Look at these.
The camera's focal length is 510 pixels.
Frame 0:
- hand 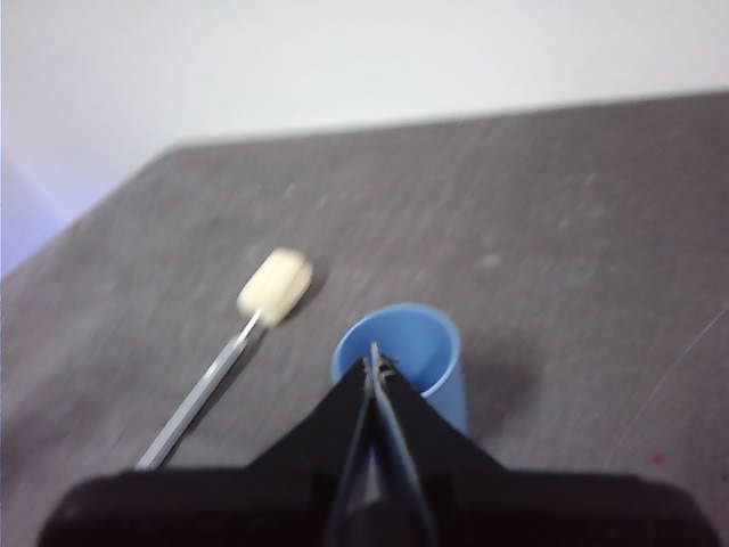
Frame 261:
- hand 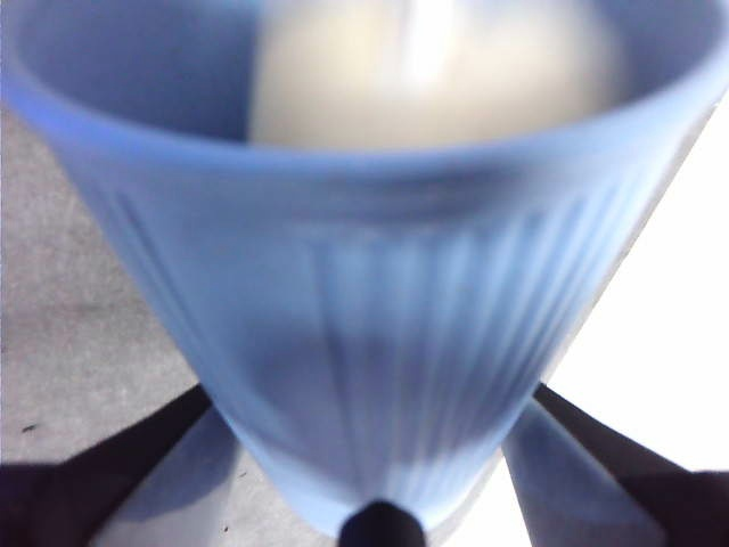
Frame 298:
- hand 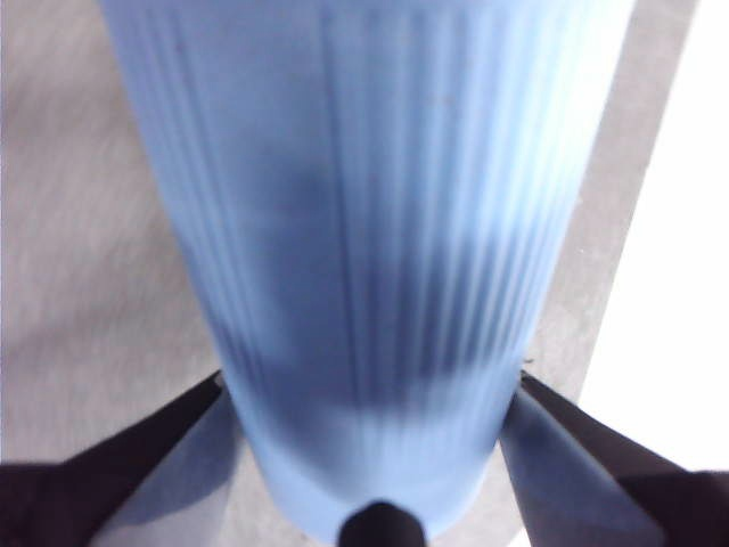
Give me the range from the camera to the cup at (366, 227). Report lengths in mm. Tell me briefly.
Roughly 61 millimetres from the viewpoint.
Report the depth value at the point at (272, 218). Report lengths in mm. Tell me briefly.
62 millimetres from the camera.
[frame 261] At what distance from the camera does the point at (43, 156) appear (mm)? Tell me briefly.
148 millimetres or so.
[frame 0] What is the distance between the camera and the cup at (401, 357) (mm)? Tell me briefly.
Estimated at 383 millimetres.
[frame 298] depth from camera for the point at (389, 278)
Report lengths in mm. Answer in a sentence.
It's roughly 66 millimetres from the lens.
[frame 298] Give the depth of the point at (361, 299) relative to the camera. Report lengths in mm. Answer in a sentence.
The camera is 68 millimetres from the point at (361, 299).
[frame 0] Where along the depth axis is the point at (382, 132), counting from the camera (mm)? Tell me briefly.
Depth: 835 millimetres.
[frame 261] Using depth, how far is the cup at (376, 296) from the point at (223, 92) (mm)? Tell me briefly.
Best guess: 66 millimetres.
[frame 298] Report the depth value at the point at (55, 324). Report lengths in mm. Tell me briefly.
Roughly 176 millimetres from the viewpoint.
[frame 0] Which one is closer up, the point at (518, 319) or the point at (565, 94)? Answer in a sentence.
The point at (518, 319) is closer.
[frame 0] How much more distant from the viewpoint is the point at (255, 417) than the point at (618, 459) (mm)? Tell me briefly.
Approximately 118 millimetres.
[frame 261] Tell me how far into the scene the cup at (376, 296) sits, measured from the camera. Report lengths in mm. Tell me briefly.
66 millimetres, roughly.
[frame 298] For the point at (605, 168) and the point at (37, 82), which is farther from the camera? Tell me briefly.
The point at (605, 168), by depth.
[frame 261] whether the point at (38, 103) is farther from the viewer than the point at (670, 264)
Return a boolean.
False
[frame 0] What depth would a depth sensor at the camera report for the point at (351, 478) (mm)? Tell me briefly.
About 92 millimetres from the camera.
